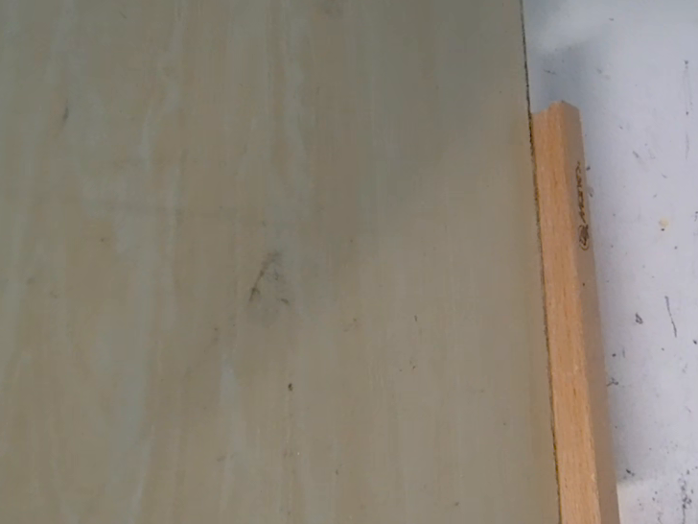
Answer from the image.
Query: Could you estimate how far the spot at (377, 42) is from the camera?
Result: 219 millimetres
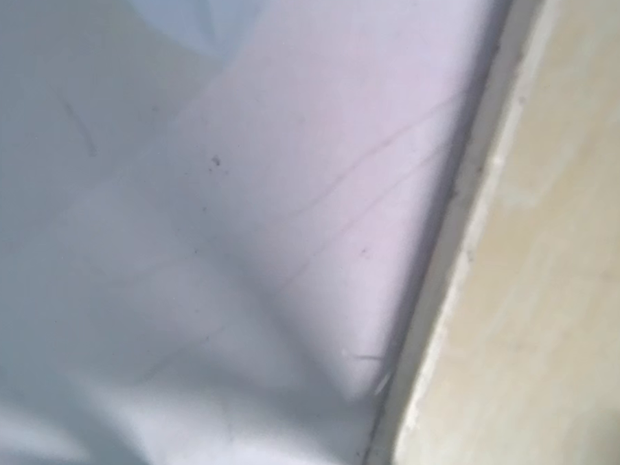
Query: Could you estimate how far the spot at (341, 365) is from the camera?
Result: 92 millimetres
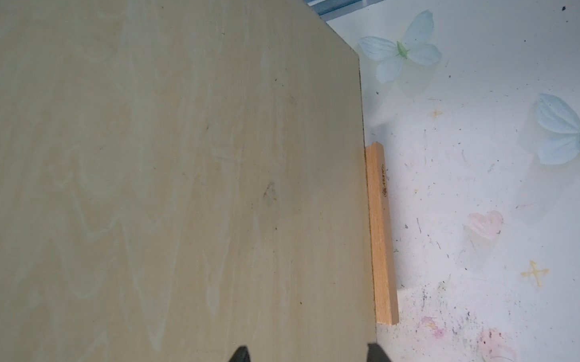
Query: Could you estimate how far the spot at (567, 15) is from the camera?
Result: 336 millimetres
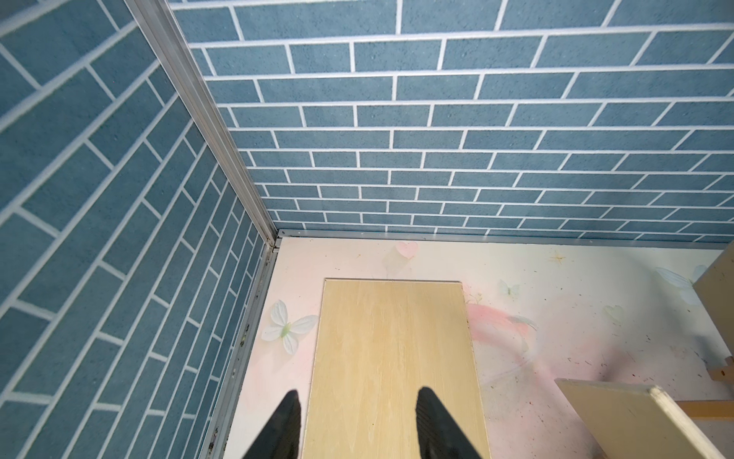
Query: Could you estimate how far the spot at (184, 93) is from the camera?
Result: 386 millimetres
